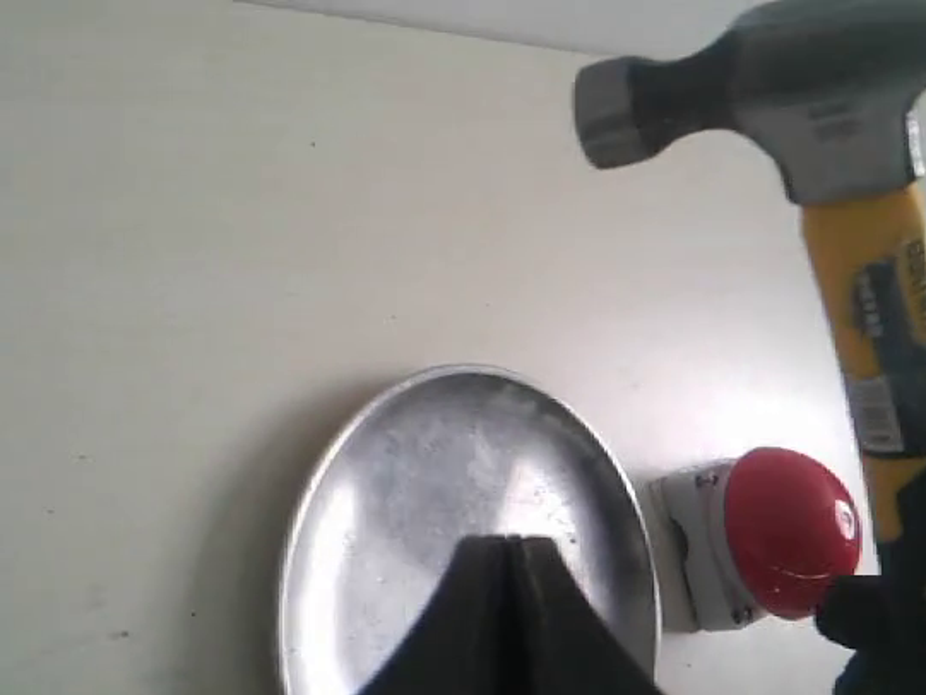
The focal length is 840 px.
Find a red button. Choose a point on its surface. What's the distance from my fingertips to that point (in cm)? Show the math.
Where the fingertips would meet: at (515, 597), depth ≈ 12.0 cm
Red button: at (789, 512), depth ≈ 42.9 cm
Ahead = object depth − fingertip depth = 42.9 − 12.0 = 30.9 cm
Right of the fingertips ≈ 14.3 cm
Down from the fingertips ≈ 3.9 cm
Straight-line distance = √(ahead² + right² + down²) = √(30.9² + 14.3² + 3.9²) = 34.3 cm
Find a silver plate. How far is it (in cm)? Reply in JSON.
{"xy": [463, 452], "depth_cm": 36.8}
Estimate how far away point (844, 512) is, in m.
0.435
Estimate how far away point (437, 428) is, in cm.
35.8
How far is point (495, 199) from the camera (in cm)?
42.8
